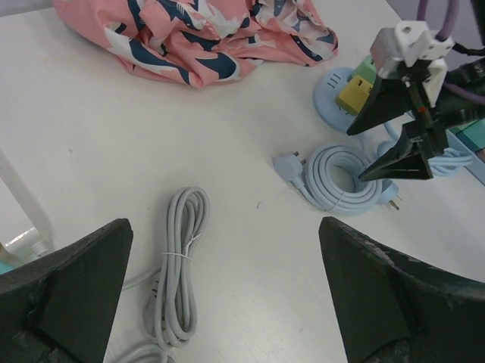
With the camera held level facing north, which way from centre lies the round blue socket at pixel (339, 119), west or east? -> East
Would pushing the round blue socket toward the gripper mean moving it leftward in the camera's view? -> Yes
